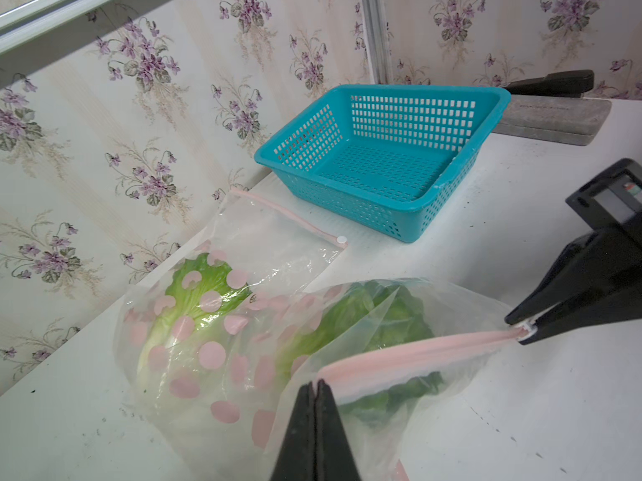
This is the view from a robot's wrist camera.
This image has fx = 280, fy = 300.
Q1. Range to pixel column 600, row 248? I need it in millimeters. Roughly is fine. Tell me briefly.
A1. 163 mm, roughly.

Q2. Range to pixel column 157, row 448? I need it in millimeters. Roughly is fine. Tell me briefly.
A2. 343 mm, roughly.

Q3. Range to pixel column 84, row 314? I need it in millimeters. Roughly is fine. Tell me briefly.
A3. 537 mm, roughly.

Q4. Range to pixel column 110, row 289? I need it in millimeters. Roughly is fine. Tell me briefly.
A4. 555 mm, roughly.

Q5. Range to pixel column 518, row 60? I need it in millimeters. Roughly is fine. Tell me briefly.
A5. 603 mm, roughly.

